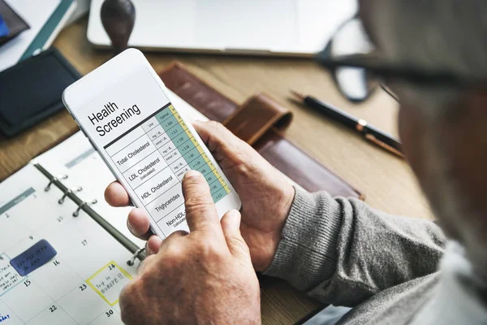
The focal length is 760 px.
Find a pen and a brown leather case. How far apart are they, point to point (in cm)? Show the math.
Pen: at (354, 124), depth ≈ 73.5 cm
Brown leather case: at (258, 129), depth ≈ 68.9 cm
Offset across the image ≈ 9.4 cm
Depth offset = 73.5 - 68.9 = 4.6 cm
Straight-line distance = sqrt(offset across the image^2 + depth offset^2) = sqrt(9.4^2 + 4.6^2) = 10.5 cm
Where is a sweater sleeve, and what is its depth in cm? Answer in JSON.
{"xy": [352, 249], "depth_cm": 61.4}
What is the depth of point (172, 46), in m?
0.757
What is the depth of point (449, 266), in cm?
47.2
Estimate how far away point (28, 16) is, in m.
0.734
